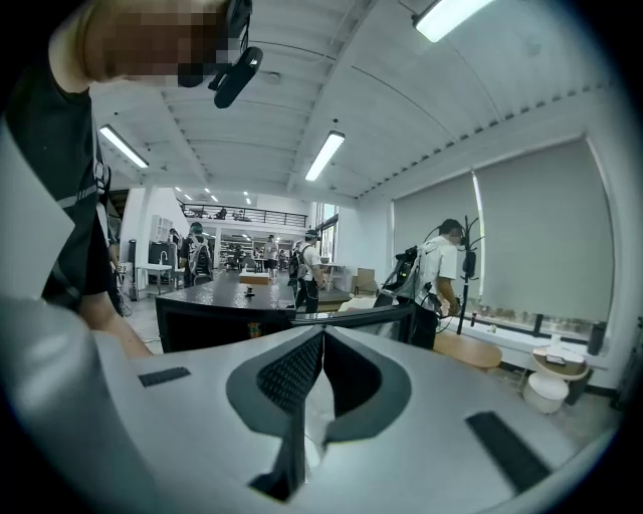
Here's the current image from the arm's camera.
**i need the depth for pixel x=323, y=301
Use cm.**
315.6 centimetres

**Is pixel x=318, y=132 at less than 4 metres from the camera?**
yes

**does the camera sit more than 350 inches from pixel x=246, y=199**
no

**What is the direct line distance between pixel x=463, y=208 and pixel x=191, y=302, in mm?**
2875 millimetres

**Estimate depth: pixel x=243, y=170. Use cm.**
263.4 centimetres

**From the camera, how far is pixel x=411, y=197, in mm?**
2630 millimetres

